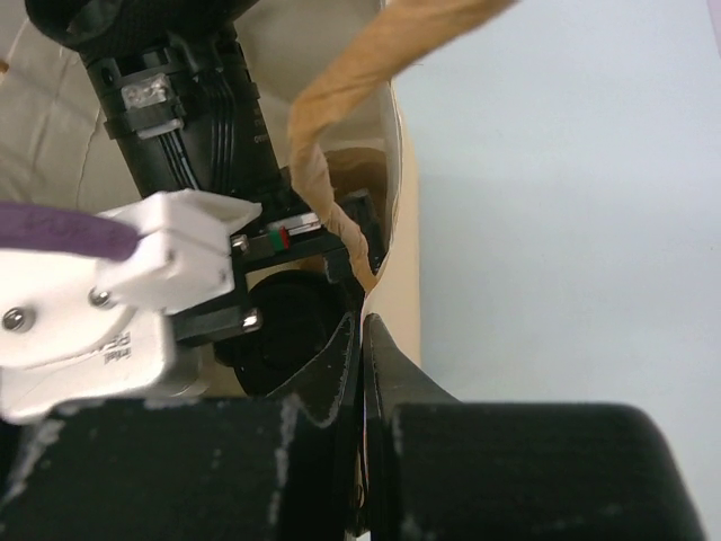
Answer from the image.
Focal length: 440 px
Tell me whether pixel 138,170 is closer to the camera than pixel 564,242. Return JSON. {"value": true}
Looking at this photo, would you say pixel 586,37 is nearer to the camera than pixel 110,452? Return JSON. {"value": false}
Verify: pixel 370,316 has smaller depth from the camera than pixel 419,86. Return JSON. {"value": true}
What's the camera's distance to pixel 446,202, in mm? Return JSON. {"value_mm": 450}
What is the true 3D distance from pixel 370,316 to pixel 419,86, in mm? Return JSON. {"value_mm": 398}
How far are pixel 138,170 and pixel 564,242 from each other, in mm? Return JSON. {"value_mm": 410}
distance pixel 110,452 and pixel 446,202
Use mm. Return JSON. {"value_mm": 435}
